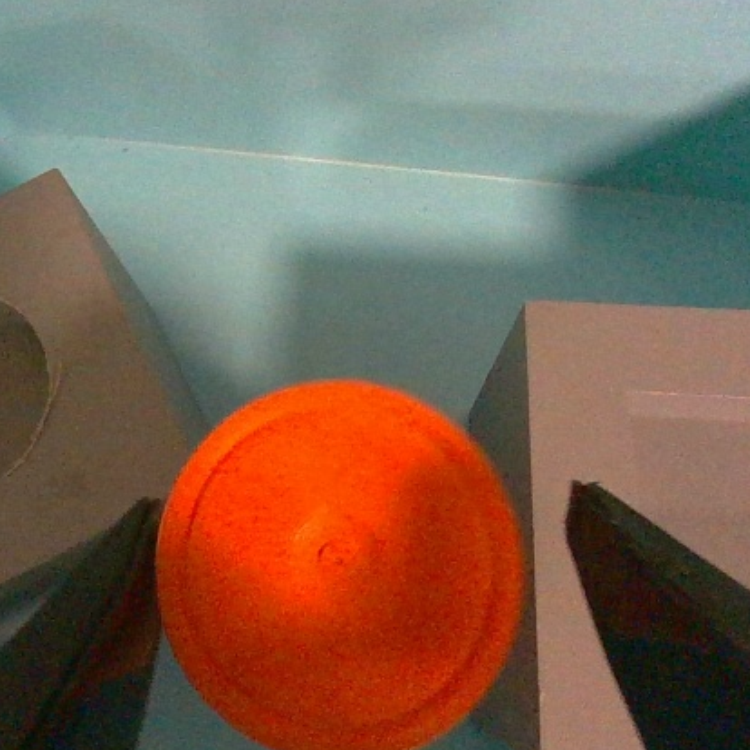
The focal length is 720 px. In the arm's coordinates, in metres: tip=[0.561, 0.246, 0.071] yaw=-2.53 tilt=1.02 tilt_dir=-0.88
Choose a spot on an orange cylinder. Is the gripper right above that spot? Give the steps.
Orange cylinder: pixel (341, 567)
Spot straight below the gripper: (333, 507)
Error right in the picture: about 0.001 m
Error up in the picture: about -0.009 m
Picture right, in the arm's axes = (cos(yaw), sin(yaw)) = (cos(-2.53), sin(-2.53)) = (-0.819, -0.574)
Picture up, in the arm's axes = (-sin(yaw), cos(yaw)) = (0.574, -0.819)
Move = error right * picture right + error up * picture up = 0.001 * (-0.819, -0.574) + (-0.009) * (0.574, -0.819) = (-0.006, 0.007) m
New position = tip + move = (0.561, 0.246) + (-0.006, 0.007) = (0.555, 0.253) m
Length of the move = sqrt((-0.006)^2 + 0.007^2) = 0.009 m
Lined up (within 0.02 m)? 0.009 < 0.02, so yes
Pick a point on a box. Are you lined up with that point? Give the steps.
Box: pixel (712, 417)
Spot straight below the gripper: (333, 507)
Error right in the picture: about 0.076 m
Error up in the picture: about 0.030 m
Picture right, in the arm's axes = (cos(yaw), sin(yaw)) = (cos(-2.53), sin(-2.53)) = (-0.819, -0.574)
Picture up, in the arm's axes = (-sin(yaw), cos(yaw)) = (0.574, -0.819)
Move = error right * picture right + error up * picture up = 0.076 * (-0.819, -0.574) + 0.030 * (0.574, -0.819) = (-0.045, -0.068) m
New position = tip + move = (0.561, 0.246) + (-0.045, -0.068) = (0.516, 0.178) m
Length of the move = sqrt((-0.045)^2 + (-0.068)^2) = 0.082 m
Lined up (within 0.02 m)? 0.082 >= 0.02, so no
